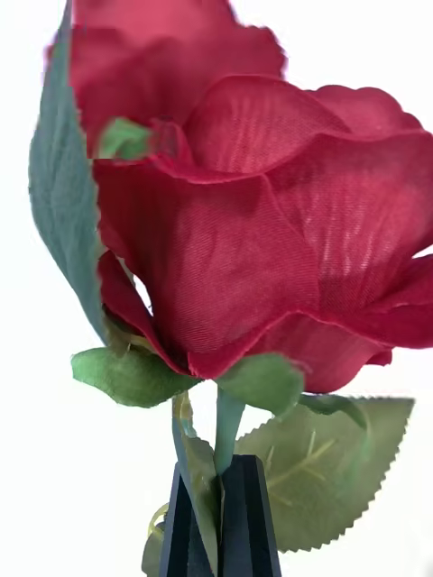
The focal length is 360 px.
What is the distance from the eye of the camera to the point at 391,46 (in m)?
0.201

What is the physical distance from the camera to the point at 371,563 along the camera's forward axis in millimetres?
225

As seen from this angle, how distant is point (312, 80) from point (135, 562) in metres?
0.325

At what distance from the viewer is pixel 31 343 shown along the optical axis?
0.228 meters

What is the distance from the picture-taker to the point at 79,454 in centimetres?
23.1

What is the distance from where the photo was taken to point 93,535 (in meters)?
0.235

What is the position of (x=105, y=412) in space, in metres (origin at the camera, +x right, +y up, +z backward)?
(-0.069, -0.079, -0.228)

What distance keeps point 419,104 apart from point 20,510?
1.178 ft

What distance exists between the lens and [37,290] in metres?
0.225

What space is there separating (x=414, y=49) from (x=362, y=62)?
3.0 cm

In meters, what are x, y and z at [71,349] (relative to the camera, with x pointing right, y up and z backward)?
(-0.090, -0.038, -0.226)

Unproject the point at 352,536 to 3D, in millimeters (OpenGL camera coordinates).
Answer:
(90, -158, -224)

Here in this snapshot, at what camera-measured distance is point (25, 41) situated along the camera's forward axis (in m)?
0.213

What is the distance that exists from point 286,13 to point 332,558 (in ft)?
1.104

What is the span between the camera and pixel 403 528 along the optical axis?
0.727 ft

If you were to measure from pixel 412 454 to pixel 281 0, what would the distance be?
28.3 centimetres

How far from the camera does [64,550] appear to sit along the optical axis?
0.237 metres

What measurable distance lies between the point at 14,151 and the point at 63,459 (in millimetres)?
201
